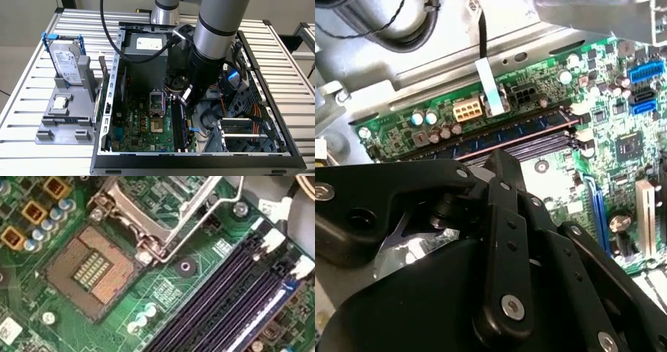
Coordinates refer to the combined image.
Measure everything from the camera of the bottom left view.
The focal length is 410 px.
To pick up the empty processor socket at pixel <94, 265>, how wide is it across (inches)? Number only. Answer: 1.6
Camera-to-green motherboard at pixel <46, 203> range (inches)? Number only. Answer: 9.0
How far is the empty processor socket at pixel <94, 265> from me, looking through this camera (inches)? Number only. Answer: 9.0
